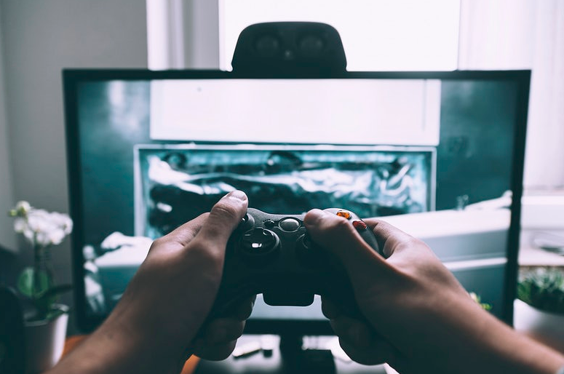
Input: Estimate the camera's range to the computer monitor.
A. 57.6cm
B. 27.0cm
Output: A. 57.6cm
